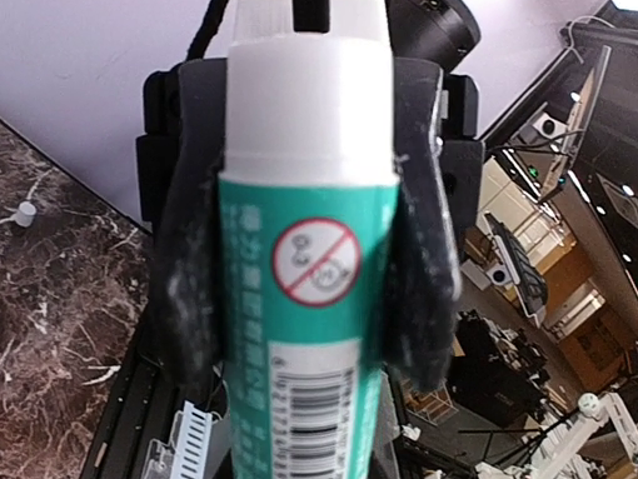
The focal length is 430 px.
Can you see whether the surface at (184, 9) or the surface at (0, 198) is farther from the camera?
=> Probably the surface at (184, 9).
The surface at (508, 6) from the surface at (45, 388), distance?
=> Close to 80.9 cm.
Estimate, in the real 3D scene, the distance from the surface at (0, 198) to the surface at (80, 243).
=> Looks like 12.9 cm.
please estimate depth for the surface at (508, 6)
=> The surface at (508, 6) sits about 57.7 cm away.
